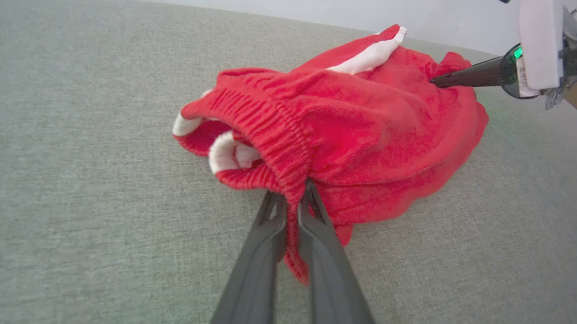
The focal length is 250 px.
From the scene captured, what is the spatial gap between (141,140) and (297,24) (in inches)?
8.80

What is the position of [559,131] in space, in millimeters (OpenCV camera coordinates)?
(293, -32, 248)

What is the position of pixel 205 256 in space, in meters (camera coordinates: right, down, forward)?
(-0.038, 0.043, 0.120)

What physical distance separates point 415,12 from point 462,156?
0.443 metres

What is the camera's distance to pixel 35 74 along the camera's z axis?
0.541ft

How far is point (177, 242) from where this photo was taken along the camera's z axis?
0.121 m

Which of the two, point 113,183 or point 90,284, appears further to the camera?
point 113,183

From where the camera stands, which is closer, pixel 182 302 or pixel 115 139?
pixel 182 302

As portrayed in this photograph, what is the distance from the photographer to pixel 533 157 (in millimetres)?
214

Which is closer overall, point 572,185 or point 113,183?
point 113,183

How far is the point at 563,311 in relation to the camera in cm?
14.5

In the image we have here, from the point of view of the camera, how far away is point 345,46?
0.802 feet

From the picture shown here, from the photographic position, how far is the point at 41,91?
0.156 m

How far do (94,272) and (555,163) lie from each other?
351 mm

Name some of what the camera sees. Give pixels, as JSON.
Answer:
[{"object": "gathered waistband", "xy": [272, 126]}]

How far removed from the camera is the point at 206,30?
0.790 ft

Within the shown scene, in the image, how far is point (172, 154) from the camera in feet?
0.477

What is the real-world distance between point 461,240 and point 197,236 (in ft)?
0.510
